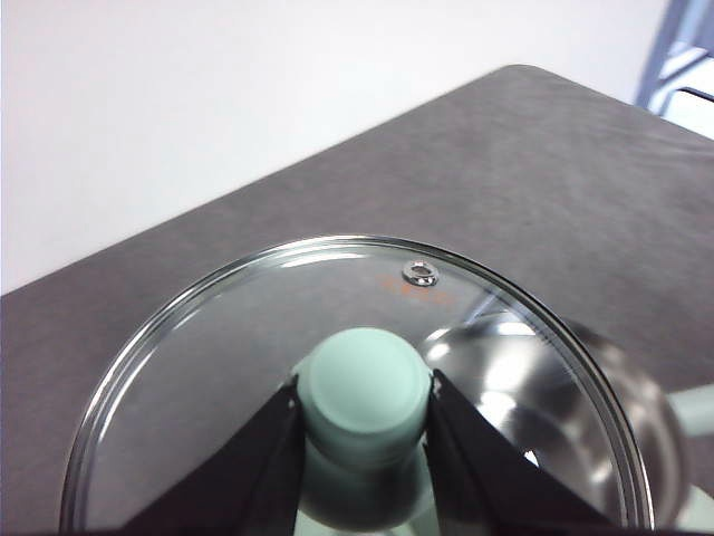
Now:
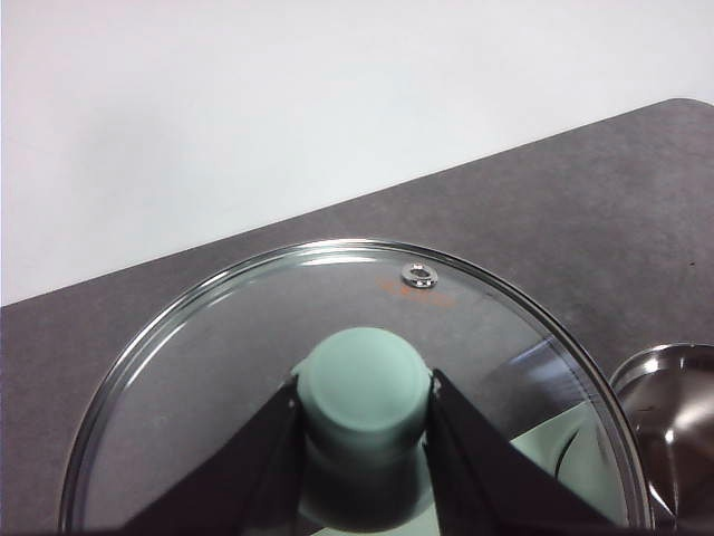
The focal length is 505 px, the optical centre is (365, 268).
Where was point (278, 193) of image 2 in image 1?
[102, 216]
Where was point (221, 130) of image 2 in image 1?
[10, 158]
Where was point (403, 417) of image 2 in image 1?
moved
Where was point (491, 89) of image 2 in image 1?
[319, 78]
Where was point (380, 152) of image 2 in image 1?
[213, 156]
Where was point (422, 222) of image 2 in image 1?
[269, 223]
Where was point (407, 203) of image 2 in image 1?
[253, 205]
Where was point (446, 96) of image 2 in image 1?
[272, 90]
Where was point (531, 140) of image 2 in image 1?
[375, 123]
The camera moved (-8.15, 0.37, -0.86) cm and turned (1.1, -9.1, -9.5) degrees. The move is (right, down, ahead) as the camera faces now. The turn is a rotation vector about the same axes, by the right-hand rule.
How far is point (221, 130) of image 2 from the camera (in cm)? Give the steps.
Same point in image 1: (10, 158)
Lens distortion: small
Without the rotation = (10, 158) rotated by (-1.1, 9.1, 9.5) degrees = (139, 132)
Disparity in x = 139 − 221 = -82 px
Pixels from centre = 139 − 365 = -226 px
Depth = (focal length × move right − pixels from centre × move ahead) / disparity = (505 × (-8.15) − (-226) × (-0.86)) / (-82) = (-4115.75 − 194.36) / (-82) = -4310.11 / (-82) = 52.6 cm
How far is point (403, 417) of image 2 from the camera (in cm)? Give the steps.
Same point in image 1: it moved, so can't triangulate
Estimated depth ≈ 10.5 cm
